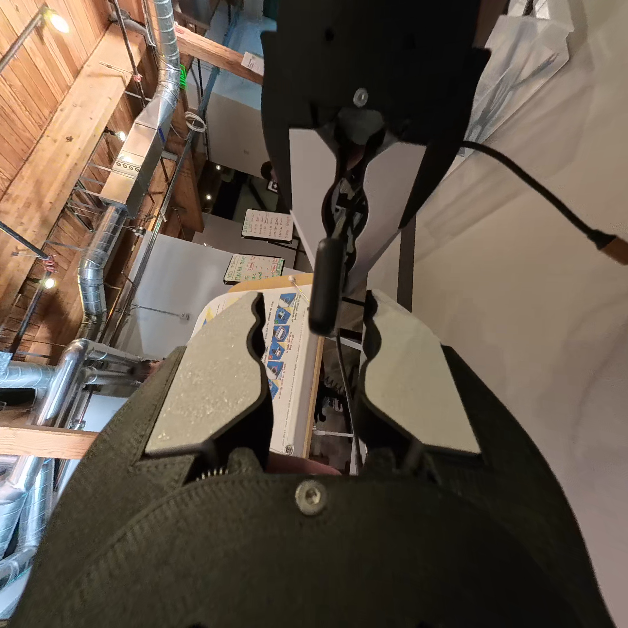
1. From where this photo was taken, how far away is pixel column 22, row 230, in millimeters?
2395 millimeters.
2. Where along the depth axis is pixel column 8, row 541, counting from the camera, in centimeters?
230.1 centimeters.
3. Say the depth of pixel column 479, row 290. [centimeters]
32.3 centimeters.
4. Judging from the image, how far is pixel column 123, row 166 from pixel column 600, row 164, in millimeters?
4020 millimeters.
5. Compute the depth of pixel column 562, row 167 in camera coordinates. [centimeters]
25.9 centimeters.
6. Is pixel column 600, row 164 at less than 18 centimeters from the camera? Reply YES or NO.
NO.
